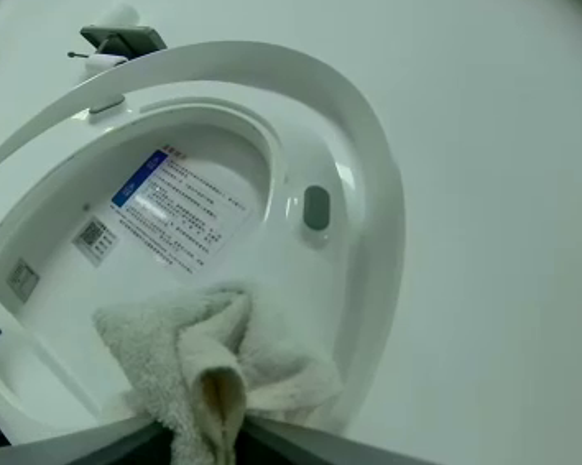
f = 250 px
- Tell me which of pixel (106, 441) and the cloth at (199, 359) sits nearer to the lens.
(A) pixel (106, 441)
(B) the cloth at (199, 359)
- (A)
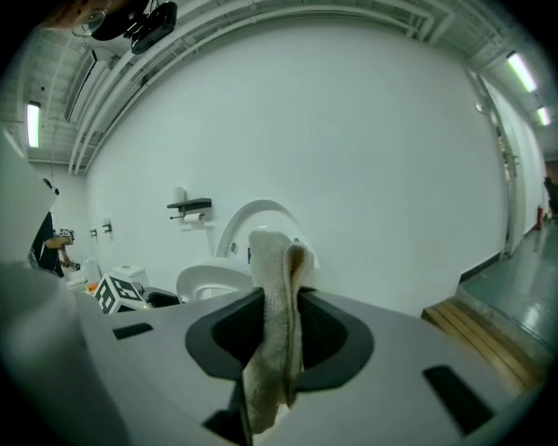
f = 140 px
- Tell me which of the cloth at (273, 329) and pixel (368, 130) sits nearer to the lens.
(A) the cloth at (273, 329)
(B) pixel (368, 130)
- (A)
